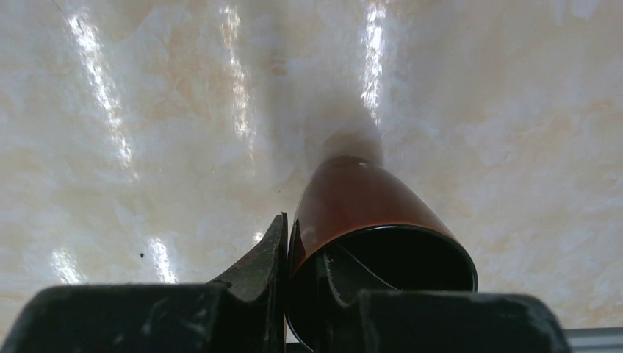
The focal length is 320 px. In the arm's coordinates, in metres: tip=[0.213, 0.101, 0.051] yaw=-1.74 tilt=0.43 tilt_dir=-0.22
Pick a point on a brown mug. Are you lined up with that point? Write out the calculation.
Brown mug: at (368, 213)
Spot straight below the gripper: (303, 222)
Offset right in the image ≈ 0.022 m
Offset up in the image ≈ 0.027 m
Image right, in the arm's axes = (cos(yaw), sin(yaw)) = (cos(-1.74), sin(-1.74)) = (-0.168, -0.986)
Image up, in the arm's axes = (-sin(yaw), cos(yaw)) = (0.986, -0.168)
Move = offset right × image right + offset up × image up = 0.022 × (-0.168, -0.986) + 0.027 × (0.986, -0.168) = (0.023, -0.026) m
New position = tip + move = (0.213, 0.101) + (0.023, -0.026) = (0.236, 0.075) m
Distance to move = √(0.023² + (-0.026)²) = 0.035 m
Lined up (within 0.02 m)? 0.035 ≥ 0.02, so no
